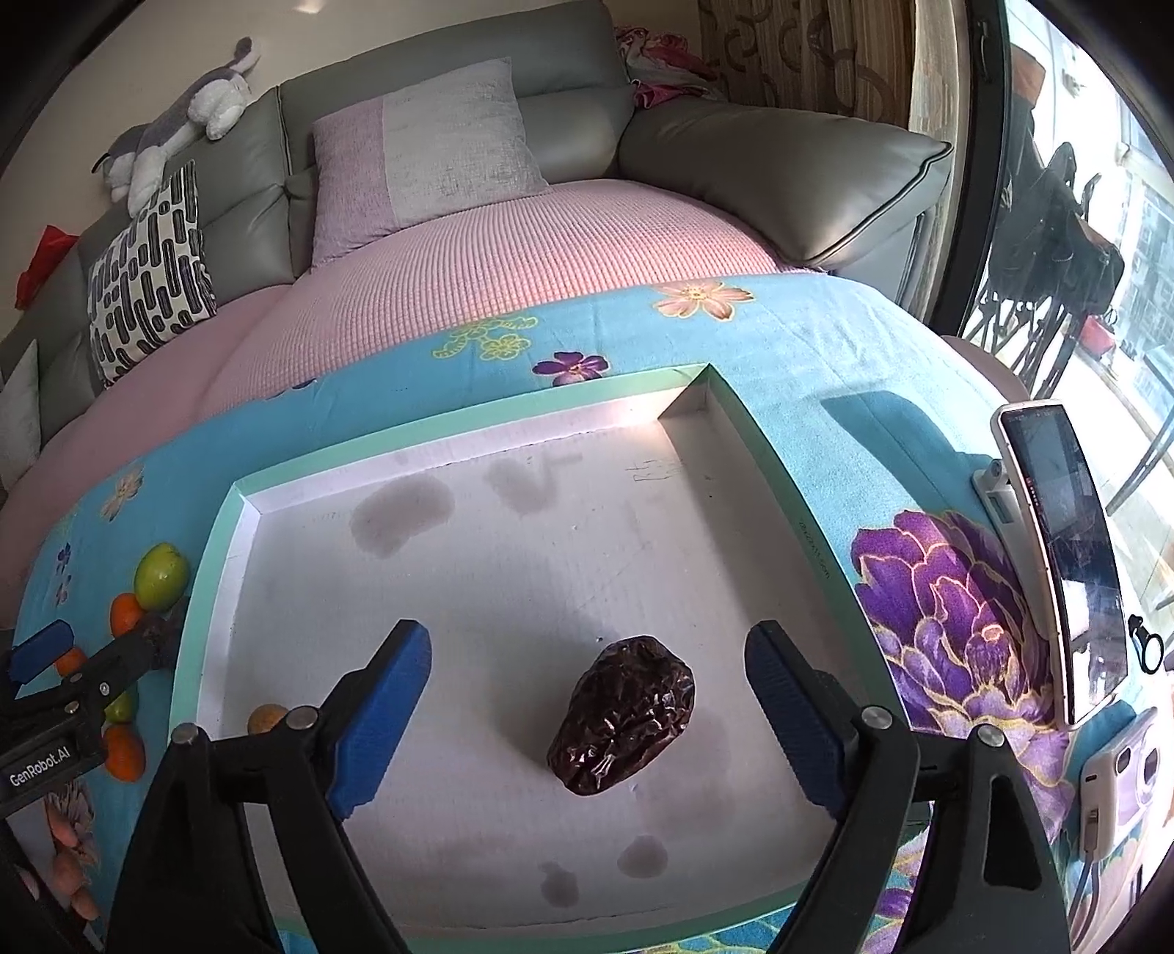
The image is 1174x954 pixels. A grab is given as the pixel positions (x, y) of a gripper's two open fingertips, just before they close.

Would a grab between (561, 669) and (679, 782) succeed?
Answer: Yes

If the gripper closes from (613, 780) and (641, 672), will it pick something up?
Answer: No

